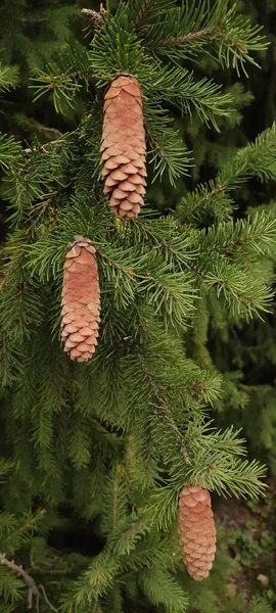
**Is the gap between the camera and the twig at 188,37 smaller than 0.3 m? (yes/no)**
no

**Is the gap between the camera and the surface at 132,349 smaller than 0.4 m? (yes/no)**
no

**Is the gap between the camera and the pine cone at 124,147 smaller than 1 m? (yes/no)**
yes

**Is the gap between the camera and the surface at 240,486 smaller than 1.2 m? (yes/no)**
yes

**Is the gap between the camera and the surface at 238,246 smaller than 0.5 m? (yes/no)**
no

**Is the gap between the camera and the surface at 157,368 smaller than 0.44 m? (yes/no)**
no

